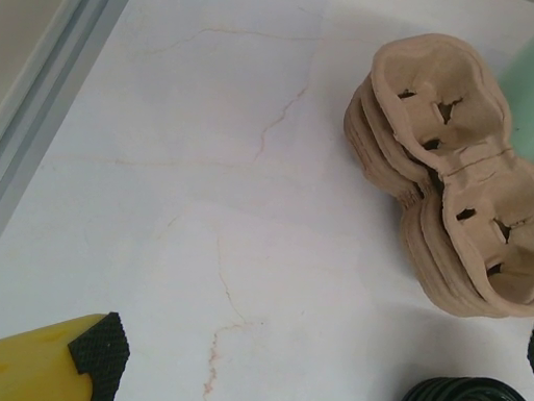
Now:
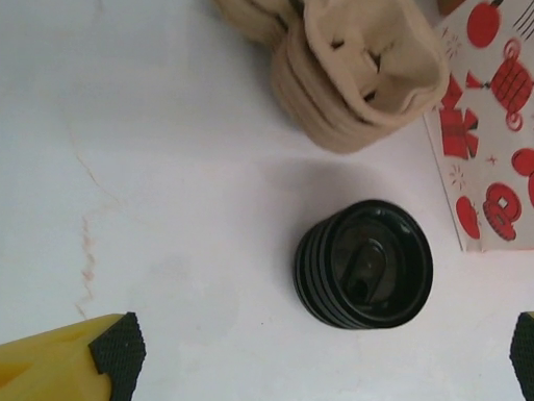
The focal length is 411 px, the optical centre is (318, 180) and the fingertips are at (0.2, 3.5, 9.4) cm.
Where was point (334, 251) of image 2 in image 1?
out of view
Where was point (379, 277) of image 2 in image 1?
out of view
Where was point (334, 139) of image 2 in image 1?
[455, 306]
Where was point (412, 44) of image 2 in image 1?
out of view
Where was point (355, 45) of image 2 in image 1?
[485, 214]
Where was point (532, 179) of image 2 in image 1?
out of view
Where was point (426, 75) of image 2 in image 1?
out of view
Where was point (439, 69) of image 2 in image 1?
out of view
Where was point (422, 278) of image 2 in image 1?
out of view
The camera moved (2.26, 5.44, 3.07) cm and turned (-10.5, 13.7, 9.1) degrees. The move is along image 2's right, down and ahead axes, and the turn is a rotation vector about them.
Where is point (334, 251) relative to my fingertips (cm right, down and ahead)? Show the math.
Same point in image 1: out of view, so can't triangulate
Depth ≈ 28.4 cm
Right of the camera = (x − centre x) × depth ÷ focal length = (334 − 318) × 28.4 ÷ 411 = 1.1 cm
Down from the camera = (y − centre y) × depth ÷ focal length = (251 − 180) × 28.4 ÷ 411 = 4.9 cm
From the fingertips = (right, down, depth) − fingertips = (1.1, 4.9, 28.4) − (0.2, 3.5, 9.4) = (0.9, 1.4, 19.0) cm
Between the fingers? no
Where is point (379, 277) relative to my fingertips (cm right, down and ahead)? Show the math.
Same point in image 1: out of view, so can't triangulate
Depth ≈ 30.9 cm
Right of the camera = (x − centre x) × depth ÷ focal length = (379 − 318) × 30.9 ÷ 411 = 4.6 cm
Down from the camera = (y − centre y) × depth ÷ focal length = (277 − 180) × 30.9 ÷ 411 = 7.3 cm
From the fingertips = (right, down, depth) − fingertips = (4.6, 7.3, 30.9) − (0.2, 3.5, 9.4) = (4.4, 3.8, 21.5) cm
Between the fingers? no
